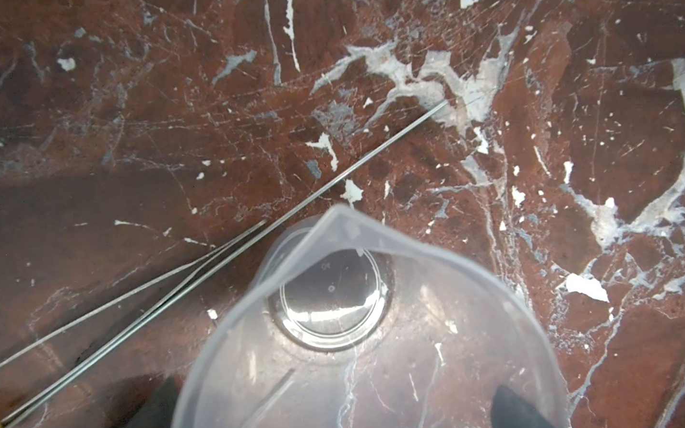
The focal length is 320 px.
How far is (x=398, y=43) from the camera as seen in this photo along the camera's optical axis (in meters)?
0.146

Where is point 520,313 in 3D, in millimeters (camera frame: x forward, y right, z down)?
(168, 91, 48)

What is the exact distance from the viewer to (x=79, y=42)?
0.129 metres

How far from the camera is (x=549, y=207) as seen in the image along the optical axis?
0.164m

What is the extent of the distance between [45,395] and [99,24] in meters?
0.153

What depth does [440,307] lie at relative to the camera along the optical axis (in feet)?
0.531

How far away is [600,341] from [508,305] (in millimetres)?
59

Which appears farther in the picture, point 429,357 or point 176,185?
point 429,357

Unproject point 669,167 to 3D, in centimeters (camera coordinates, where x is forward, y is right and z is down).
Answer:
(17.1, 16.8, -2.2)

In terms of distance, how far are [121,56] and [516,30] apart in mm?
173

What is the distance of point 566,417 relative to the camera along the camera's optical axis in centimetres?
17.8

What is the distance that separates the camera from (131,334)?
143mm

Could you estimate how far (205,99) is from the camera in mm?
138

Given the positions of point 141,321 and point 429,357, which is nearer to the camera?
point 141,321

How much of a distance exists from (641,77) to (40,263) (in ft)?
0.953

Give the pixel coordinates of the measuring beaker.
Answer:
(373, 358)

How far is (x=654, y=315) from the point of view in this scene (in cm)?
17.9

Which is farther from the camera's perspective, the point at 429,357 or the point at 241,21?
the point at 429,357
